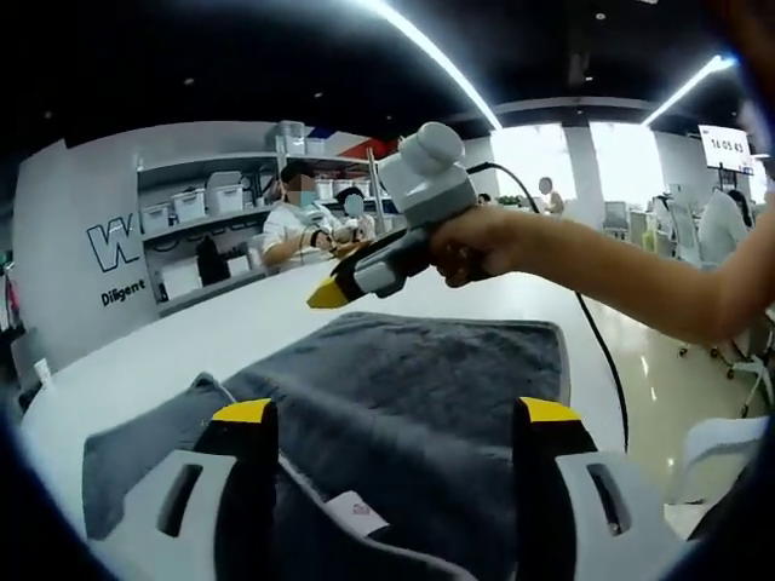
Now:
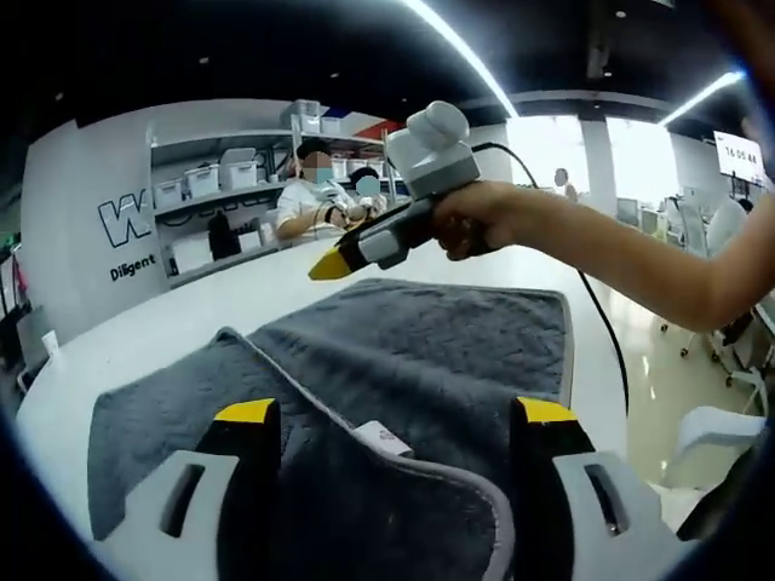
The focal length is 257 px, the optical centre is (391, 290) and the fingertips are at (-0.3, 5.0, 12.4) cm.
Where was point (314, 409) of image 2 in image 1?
[286, 475]
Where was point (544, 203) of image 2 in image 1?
[542, 227]
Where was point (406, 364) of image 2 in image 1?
[383, 421]
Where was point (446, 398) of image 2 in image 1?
[426, 463]
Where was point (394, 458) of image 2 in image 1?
[362, 538]
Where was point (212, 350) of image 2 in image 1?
[191, 396]
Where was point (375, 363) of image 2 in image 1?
[352, 419]
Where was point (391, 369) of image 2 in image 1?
[368, 427]
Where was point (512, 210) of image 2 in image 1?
[510, 235]
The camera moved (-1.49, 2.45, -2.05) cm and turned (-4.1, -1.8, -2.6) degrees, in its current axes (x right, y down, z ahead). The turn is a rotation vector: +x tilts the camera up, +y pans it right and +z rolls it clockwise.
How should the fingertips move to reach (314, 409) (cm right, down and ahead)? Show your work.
Match in image 1: (286, 475)
Lens distortion: too large to triangulate
Depth ≈ 15.2 cm
Right of the camera ≈ -5.2 cm
Down from the camera ≈ 7.9 cm
From the fingertips = (right, down, depth) - fingertips = (-5.2, 7.9, 15.2) - (-0.3, 5.0, 12.4) = (-4.9, 2.9, 2.8) cm
Would the fingertips close on that exact spot? no
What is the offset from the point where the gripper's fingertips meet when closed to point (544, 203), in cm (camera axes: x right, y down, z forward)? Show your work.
Match in image 1: (542, 227)
Lens distortion: too large to triangulate
Depth ≈ 16.0 cm
Right of the camera ≈ 11.4 cm
Down from the camera ≈ -6.5 cm
From the fingertips = (right, down, depth) - fingertips = (11.4, -6.5, 16.0) - (-0.3, 5.0, 12.4) = (11.7, -11.5, 3.6) cm
Would the fingertips close on that exact spot? no
